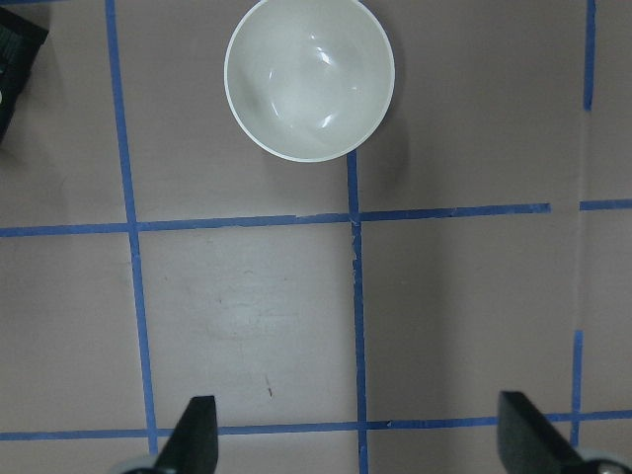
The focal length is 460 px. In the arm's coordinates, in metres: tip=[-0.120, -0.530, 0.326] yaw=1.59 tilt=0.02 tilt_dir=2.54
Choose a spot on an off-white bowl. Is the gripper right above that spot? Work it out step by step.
Off-white bowl: pixel (308, 80)
Spot straight below the gripper: (329, 261)
Error right in the image ≈ -0.018 m
Error up in the image ≈ 0.187 m
Image right, in the arm's axes = (cos(yaw), sin(yaw)) = (cos(1.59), sin(1.59)) = (-0.019, 1.000)
Image up, in the arm's axes = (-sin(yaw), cos(yaw)) = (-1.000, -0.019)
Move = error right × image right + error up × image up = -0.018 × (-0.019, 1.000) + 0.187 × (-1.000, -0.019) = (-0.187, -0.022) m
Goal = tip + move = (-0.120, -0.530) + (-0.187, -0.022) = (-0.307, -0.552) m
Length of the move = √((-0.187)² + (-0.022)²) = 0.188 m
Lined up (within 0.02 m)? 0.188 ≥ 0.02, so no
